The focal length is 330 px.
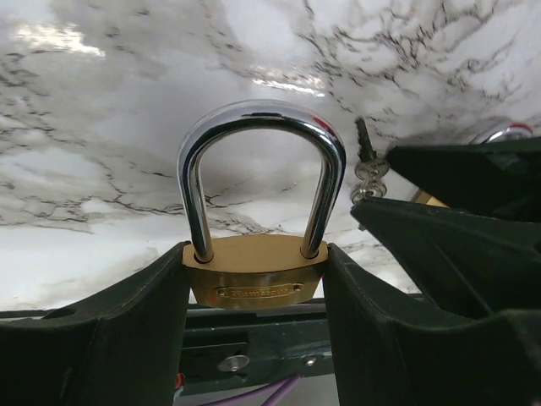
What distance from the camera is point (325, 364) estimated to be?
0.385m

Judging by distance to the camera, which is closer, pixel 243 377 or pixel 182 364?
pixel 182 364

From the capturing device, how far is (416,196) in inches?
8.87

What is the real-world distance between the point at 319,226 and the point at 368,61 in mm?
89

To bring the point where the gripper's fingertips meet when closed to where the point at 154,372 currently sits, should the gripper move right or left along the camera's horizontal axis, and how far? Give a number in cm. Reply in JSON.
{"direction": "left", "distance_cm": 2.7}

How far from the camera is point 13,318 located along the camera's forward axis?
208mm

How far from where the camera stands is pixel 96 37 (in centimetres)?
12.0

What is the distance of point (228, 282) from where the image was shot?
4.99 inches

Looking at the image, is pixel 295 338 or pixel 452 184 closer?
pixel 452 184

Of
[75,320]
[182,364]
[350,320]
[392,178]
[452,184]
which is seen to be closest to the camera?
[75,320]

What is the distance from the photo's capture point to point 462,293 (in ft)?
0.482

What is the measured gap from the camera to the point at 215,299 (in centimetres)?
13.4

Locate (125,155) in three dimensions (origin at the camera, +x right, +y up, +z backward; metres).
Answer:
(-0.069, 0.024, -0.154)

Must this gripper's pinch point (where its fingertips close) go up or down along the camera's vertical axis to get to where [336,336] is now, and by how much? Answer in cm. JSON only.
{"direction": "down", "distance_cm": 2.5}

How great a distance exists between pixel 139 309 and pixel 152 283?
0.013 meters

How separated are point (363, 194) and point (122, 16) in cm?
15.6

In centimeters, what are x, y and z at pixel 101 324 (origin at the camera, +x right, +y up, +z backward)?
(-3.4, -2.3, -6.5)

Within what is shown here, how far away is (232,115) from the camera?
78 millimetres

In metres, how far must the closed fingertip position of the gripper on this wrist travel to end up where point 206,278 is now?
0.031

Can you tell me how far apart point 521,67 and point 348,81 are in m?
0.102

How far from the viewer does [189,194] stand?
0.323 feet

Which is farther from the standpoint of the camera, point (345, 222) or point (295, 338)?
point (295, 338)

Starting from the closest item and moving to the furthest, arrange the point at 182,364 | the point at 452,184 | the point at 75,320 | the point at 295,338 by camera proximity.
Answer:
the point at 75,320, the point at 452,184, the point at 182,364, the point at 295,338

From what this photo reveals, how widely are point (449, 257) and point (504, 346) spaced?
0.387ft

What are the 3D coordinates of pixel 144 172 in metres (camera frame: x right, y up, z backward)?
(-0.063, 0.017, -0.163)

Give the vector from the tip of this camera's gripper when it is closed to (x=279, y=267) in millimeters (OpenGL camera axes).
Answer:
(9, -4, 23)

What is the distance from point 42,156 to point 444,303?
0.196 m
